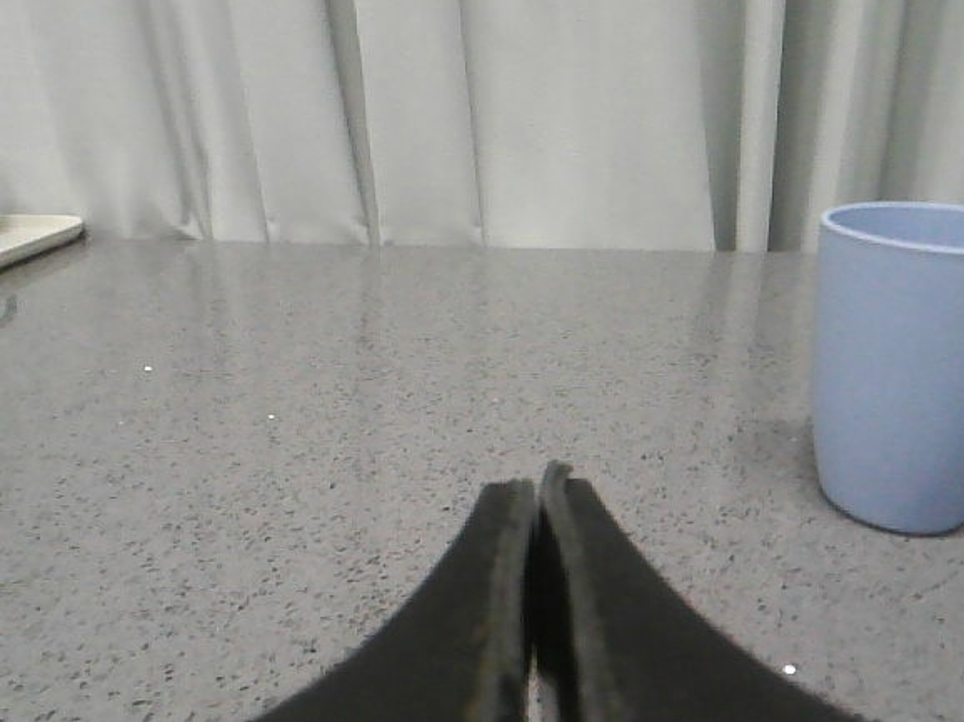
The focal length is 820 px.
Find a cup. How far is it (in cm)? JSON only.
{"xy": [939, 294], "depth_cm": 25.0}
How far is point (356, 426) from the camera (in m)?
0.370
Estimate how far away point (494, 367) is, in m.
0.436
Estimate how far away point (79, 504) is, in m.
0.306
